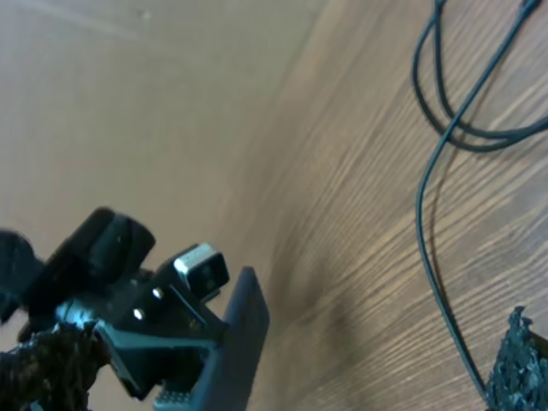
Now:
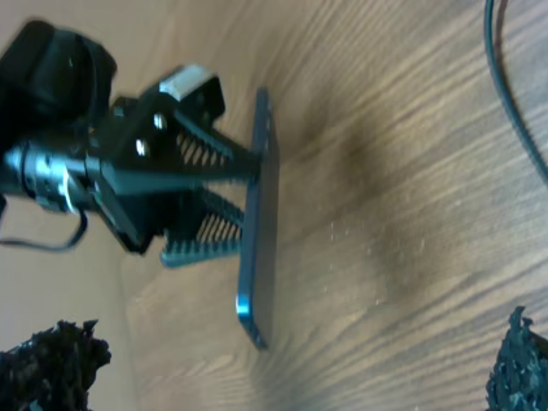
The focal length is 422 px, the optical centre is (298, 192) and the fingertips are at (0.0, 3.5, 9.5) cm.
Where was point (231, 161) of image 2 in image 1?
[205, 327]
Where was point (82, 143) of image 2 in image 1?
[103, 305]
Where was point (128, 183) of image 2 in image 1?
[126, 340]
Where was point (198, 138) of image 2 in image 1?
[187, 307]
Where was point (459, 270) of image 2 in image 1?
out of view
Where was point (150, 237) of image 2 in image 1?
[151, 386]
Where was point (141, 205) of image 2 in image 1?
[140, 358]
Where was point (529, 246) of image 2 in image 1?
out of view
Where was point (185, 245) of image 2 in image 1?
[173, 396]
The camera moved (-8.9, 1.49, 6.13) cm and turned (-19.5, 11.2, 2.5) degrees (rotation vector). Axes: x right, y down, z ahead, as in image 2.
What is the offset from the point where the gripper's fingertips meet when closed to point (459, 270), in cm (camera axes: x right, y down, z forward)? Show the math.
Match in image 1: out of view, so can't triangulate
Depth: about 28.9 cm
Right of the camera = (x - centre x) * depth / focal length = (459 - 298) * 28.9 / 422 = 11.0 cm
Down from the camera = (y - centre y) * depth / focal length = (270 - 192) * 28.9 / 422 = 5.3 cm
From the fingertips = (right, down, depth) - fingertips = (11.0, 5.3, 28.9) - (0.0, 3.5, 9.5) = (11.0, 1.8, 19.4) cm
Between the fingers? no
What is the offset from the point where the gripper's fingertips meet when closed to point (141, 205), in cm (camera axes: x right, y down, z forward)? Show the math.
Match in image 1: (140, 358)
Lens distortion: small
With the camera's turn undone = (140, 358) rotated by (19.5, -11.2, -2.5) degrees = (58, 222)
Parallax in x = 58 - 141 = -83 px
Pixels from centre = 58 - 298 = -240 px
Depth = (focal length * move right - pixels from centre * move ahead) / parallax = (422 * (-8.9) - (-240) * 6.13) / (-83) = (-3755.8 - (-1471.2)) / (-83) = -2284.6 / (-83) = 27.5 cm
Right of the camera = (x - centre x) * depth / focal length = (141 - 298) * 27.5 / 422 = -10.2 cm
Down from the camera = (y - centre y) * depth / focal length = (205 - 192) * 27.5 / 422 = 0.8 cm
From the fingertips = (right, down, depth) - fingertips = (-10.2, 0.8, 27.5) - (0.0, 3.5, 9.5) = (-10.2, -2.7, 18.0) cm
Between the fingers? no
